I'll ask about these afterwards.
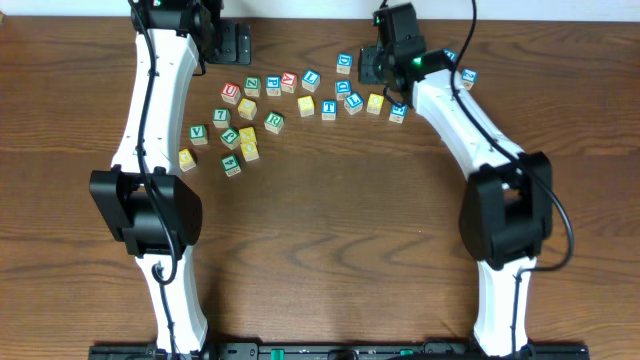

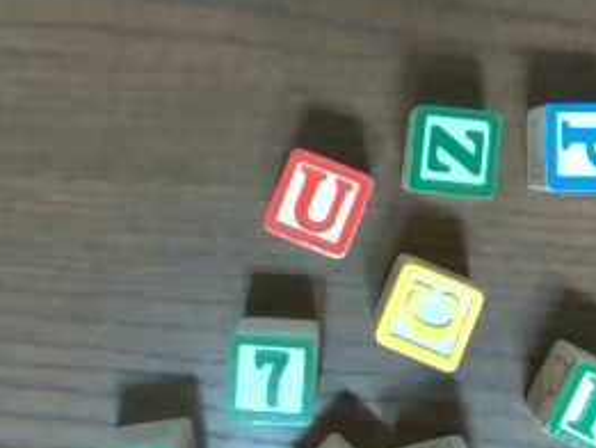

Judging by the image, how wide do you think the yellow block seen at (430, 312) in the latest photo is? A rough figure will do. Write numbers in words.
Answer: Three centimetres
